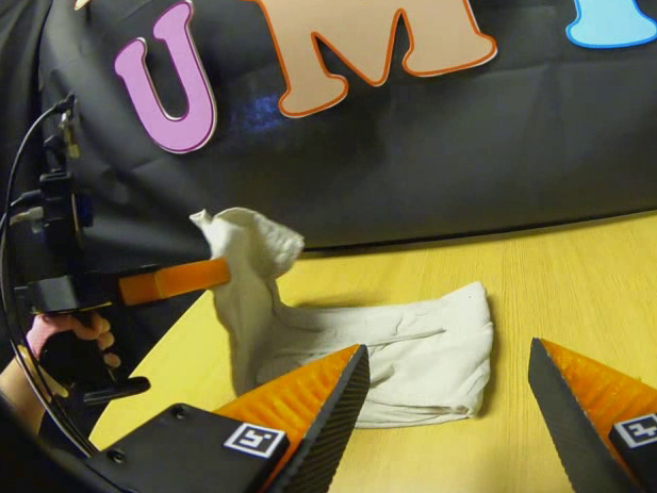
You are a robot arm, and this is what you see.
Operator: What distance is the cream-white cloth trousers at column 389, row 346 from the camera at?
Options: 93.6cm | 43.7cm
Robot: 43.7cm
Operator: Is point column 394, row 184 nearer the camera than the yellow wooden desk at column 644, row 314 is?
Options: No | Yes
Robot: No
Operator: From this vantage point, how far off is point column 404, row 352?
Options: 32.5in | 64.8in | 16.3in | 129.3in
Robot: 16.3in
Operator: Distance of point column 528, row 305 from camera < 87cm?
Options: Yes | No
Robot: Yes
